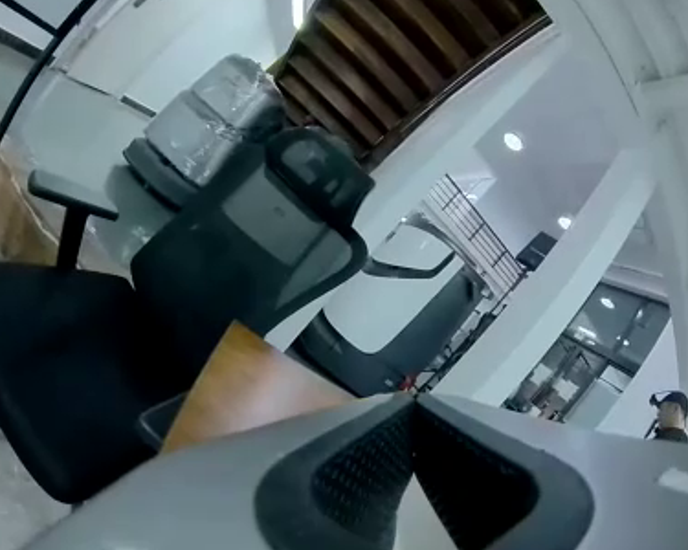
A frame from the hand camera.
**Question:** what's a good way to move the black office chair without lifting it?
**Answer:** push it gently by the backrest

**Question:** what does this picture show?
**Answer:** a tilted view of an office-like interior with a black office chair, a wooden surface and a staircase, seen past a gripper.

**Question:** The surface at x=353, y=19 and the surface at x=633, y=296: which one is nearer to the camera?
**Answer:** The surface at x=353, y=19

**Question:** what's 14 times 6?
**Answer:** 84

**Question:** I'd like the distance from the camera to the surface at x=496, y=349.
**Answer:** Approximately 1.21 metres

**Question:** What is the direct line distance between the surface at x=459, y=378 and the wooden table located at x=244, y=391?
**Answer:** Approximately 1.20 metres

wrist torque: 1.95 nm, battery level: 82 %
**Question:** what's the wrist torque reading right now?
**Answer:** 1.95 nm

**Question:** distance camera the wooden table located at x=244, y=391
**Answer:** Approximately 0.39 metres

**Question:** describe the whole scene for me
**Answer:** it's a tilted indoor view of a bright space with white walls and pillars. a black office chair sits close to the camera near a wooden surface, with a plastic-wrapped seat and the underside of some wooden stairs behind it. further back there are ceiling lights, a railing and some glass panels.

